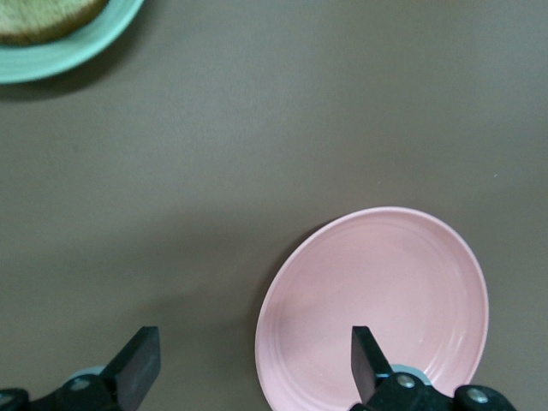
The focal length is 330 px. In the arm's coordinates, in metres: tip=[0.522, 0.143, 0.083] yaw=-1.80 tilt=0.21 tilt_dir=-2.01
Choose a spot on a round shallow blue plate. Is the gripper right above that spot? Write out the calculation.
Round shallow blue plate: pixel (27, 63)
Where the gripper would land: (239, 276)
Offset right in the picture: about -0.122 m
Offset up in the picture: about 0.146 m
Picture right, in the arm's axes = (cos(yaw), sin(yaw)) = (cos(-1.80), sin(-1.80)) = (-0.227, -0.974)
Picture up, in the arm's axes = (-sin(yaw), cos(yaw)) = (0.974, -0.227)
Move = offset right * picture right + offset up * picture up = -0.122 * (-0.227, -0.974) + 0.146 * (0.974, -0.227) = (0.170, 0.086) m
New position = tip + move = (0.522, 0.143) + (0.170, 0.086) = (0.692, 0.229) m
Distance to move = sqrt(0.170^2 + 0.086^2) = 0.191 m
Lined up (within 0.02 m)? 0.191 >= 0.02, so no
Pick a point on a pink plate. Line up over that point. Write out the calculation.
Pink plate: pixel (390, 270)
Where the gripper would land: (239, 276)
Offset right in the picture: about 0.128 m
Offset up in the picture: about -0.006 m
Picture right, in the arm's axes = (cos(yaw), sin(yaw)) = (cos(-1.80), sin(-1.80)) = (-0.227, -0.974)
Picture up, in the arm's axes = (-sin(yaw), cos(yaw)) = (0.974, -0.227)
Move = offset right * picture right + offset up * picture up = 0.128 * (-0.227, -0.974) + (-0.006) * (0.974, -0.227) = (-0.035, -0.123) m
New position = tip + move = (0.522, 0.143) + (-0.035, -0.123) = (0.487, 0.020) m
Distance to move = sqrt((-0.035)^2 + (-0.123)^2) = 0.128 m
Lined up to begin with (within 0.02 m)? 0.128 >= 0.02, so no
